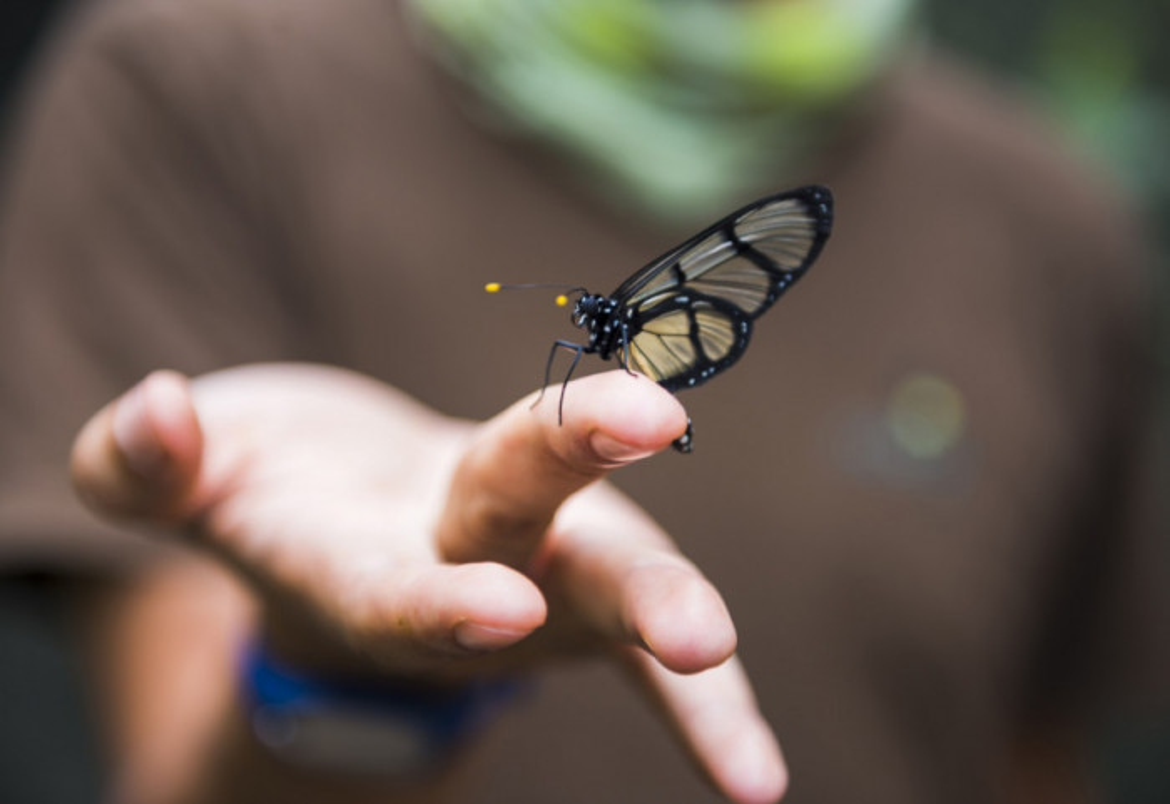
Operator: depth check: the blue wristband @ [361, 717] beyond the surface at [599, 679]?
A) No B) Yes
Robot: A) No
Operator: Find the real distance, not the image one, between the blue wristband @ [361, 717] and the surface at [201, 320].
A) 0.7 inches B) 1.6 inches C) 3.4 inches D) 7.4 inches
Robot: D) 7.4 inches
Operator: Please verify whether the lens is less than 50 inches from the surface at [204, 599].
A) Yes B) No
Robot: A) Yes
